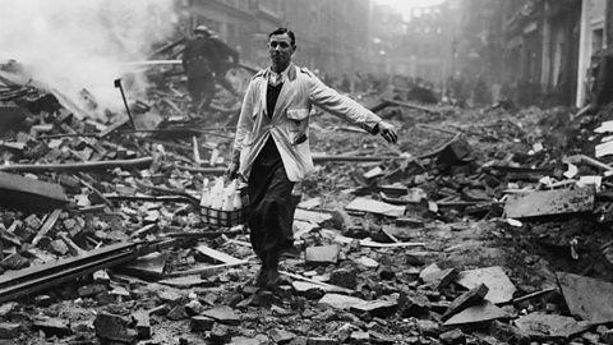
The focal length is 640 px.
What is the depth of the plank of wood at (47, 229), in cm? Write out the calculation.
Edge pixels: (59, 209), (33, 246)
Real span ≈ 42.9 cm
Span in the image = √((59 - 33)² + (246 - 209)²) = 45 px
Distance = focal length × real span / span in the image = 640 × 42.9 / 45 = 610.1 cm
